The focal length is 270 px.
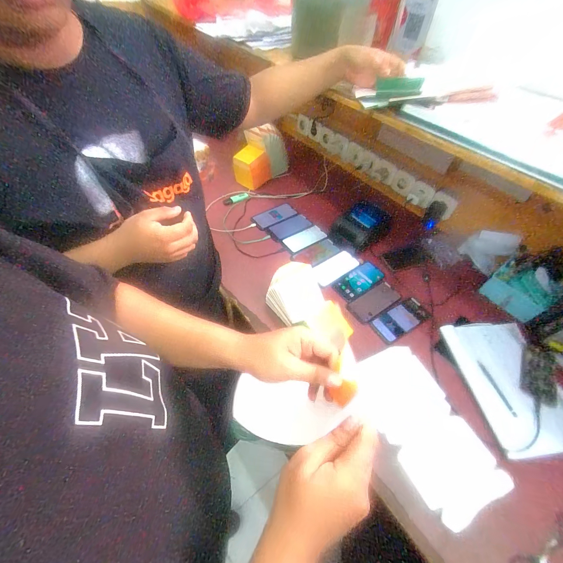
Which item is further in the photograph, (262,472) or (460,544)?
(262,472)

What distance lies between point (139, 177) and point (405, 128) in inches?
21.21

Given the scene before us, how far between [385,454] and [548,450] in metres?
0.347

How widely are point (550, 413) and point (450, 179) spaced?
0.696 meters

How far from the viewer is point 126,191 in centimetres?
45.5

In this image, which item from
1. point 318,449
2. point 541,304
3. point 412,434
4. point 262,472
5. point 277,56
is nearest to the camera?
point 318,449

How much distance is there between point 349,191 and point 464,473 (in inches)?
38.60

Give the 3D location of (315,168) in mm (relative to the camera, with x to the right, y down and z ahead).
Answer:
(145, -478, 1156)

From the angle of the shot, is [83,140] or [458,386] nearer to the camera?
[83,140]

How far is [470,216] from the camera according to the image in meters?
0.909

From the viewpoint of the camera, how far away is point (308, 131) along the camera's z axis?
128.3 centimetres

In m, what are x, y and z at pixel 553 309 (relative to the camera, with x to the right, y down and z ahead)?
(0.720, 0.075, 0.719)

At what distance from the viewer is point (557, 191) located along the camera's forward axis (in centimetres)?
42.5

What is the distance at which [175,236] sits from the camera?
44.5cm

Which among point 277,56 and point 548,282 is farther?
point 277,56

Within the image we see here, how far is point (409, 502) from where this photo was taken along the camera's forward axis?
51.2 centimetres

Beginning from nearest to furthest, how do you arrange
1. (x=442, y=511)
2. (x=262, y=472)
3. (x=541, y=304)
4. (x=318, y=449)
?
(x=318, y=449) < (x=442, y=511) < (x=541, y=304) < (x=262, y=472)

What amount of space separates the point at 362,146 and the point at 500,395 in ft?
3.134

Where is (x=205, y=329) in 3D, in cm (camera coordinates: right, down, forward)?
(-9.9, 6.2, 35.6)

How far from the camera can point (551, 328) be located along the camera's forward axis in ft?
2.332

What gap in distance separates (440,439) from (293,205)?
84.7 centimetres

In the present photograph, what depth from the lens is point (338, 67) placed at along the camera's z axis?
0.665 metres

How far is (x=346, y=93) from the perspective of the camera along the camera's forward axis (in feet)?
2.250
